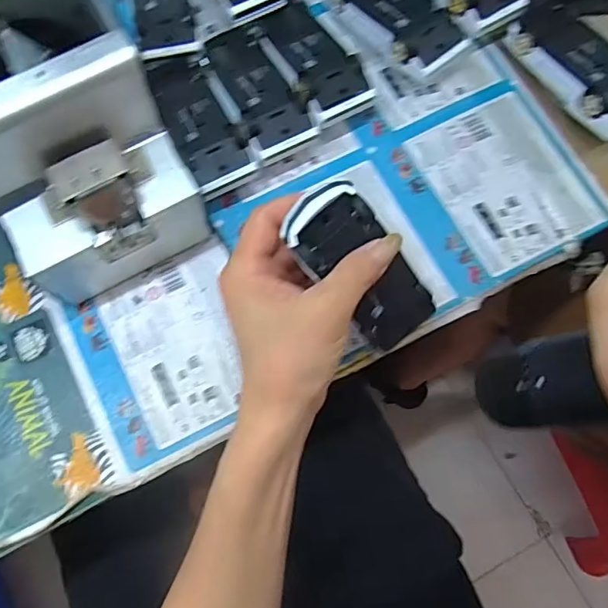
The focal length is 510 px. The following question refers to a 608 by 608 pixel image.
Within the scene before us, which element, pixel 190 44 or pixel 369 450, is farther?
pixel 369 450

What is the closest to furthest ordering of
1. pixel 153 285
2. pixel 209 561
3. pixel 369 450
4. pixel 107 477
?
pixel 209 561, pixel 107 477, pixel 153 285, pixel 369 450

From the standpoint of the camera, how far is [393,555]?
531 mm

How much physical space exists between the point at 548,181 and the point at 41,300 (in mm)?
420

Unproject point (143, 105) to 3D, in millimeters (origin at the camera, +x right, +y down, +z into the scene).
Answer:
(-103, -127, 313)

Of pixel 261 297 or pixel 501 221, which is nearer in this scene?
pixel 261 297

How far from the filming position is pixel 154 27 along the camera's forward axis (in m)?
0.404

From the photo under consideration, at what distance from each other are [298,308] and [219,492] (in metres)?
0.115

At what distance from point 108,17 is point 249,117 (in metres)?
0.128

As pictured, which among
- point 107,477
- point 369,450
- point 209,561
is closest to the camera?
point 209,561

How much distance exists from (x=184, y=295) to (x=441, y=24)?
0.301 meters

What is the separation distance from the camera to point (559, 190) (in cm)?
43.5

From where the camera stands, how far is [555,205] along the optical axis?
43.2 centimetres

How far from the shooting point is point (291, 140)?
389 millimetres

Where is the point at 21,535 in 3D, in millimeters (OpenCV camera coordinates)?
(-196, 161, 333)

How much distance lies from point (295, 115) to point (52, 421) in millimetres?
296

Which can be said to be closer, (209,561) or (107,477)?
(209,561)

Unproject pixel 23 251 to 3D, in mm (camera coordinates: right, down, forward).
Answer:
(-180, -34, 307)

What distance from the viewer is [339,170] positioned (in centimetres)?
42.6

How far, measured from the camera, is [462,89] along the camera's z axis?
0.452 metres

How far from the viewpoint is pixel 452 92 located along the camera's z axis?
45.1cm

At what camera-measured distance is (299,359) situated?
279mm

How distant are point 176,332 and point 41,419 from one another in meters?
0.118
